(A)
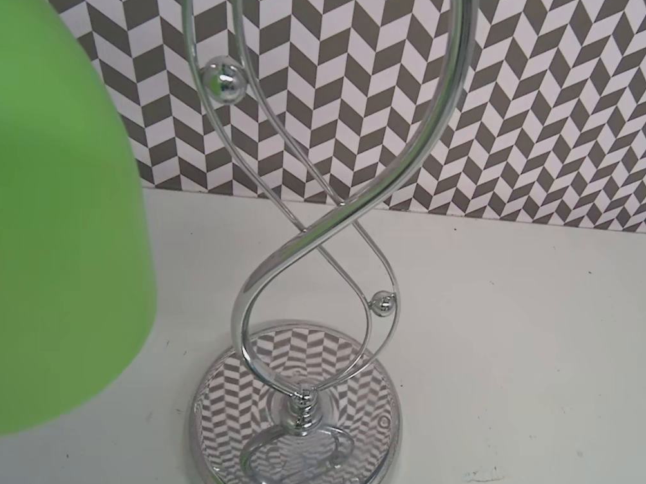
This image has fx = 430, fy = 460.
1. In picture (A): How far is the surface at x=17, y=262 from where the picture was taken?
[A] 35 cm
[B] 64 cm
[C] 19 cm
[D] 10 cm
D
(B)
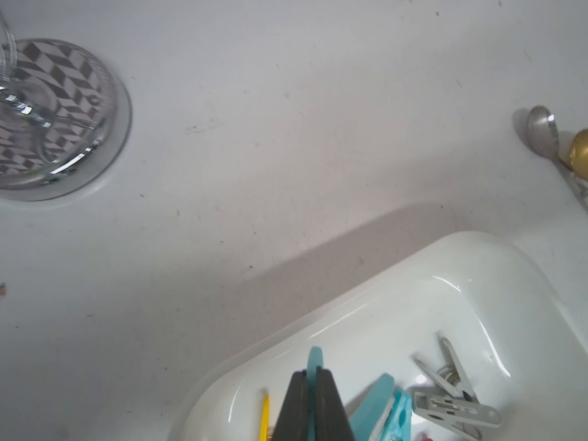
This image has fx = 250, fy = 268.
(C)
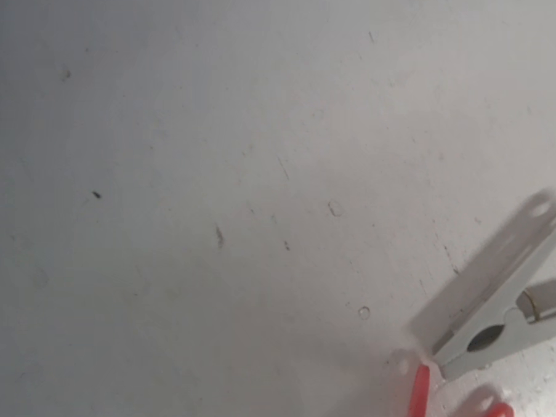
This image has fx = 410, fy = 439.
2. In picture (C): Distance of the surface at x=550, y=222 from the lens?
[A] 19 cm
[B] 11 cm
B
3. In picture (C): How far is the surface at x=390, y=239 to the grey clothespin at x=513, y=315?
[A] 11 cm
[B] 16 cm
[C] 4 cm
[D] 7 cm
C
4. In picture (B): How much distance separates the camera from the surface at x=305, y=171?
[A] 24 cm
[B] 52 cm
A
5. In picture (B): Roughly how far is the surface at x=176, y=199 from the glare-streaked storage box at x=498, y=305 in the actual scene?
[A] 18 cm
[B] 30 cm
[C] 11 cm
B
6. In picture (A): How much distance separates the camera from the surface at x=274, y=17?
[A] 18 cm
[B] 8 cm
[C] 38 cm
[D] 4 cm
C
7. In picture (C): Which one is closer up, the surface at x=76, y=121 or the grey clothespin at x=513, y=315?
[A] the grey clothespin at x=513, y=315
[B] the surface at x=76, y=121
A
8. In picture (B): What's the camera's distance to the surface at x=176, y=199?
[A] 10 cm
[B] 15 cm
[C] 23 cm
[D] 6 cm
C
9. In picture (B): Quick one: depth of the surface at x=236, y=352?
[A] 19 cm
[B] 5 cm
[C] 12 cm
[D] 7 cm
A
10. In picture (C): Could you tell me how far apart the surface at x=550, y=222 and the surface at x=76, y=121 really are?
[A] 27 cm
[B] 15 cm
B
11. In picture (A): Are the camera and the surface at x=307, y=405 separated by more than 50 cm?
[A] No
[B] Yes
A
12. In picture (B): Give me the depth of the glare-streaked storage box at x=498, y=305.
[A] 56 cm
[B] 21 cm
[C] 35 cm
B
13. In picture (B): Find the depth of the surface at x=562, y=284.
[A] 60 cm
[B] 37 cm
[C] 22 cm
C
